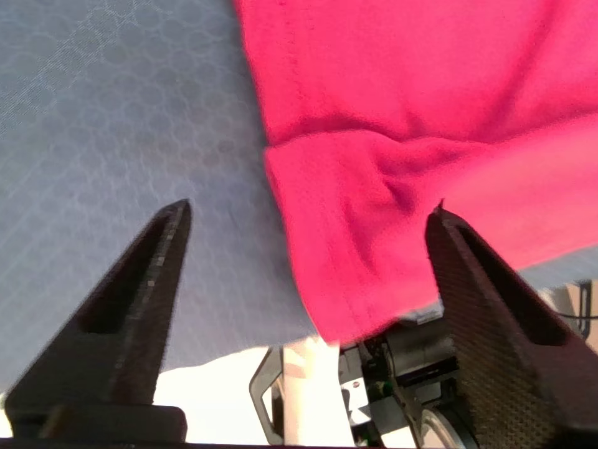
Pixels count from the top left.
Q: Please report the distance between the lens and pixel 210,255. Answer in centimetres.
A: Its depth is about 15.8 centimetres.
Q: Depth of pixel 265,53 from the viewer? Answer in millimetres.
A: I'd say 129 millimetres.
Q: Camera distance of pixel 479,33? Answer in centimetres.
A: It's about 15.3 centimetres away.
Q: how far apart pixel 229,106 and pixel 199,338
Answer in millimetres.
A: roughly 109 millimetres
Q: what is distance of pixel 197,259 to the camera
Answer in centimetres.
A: That's 15.8 centimetres.
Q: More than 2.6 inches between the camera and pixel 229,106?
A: Yes
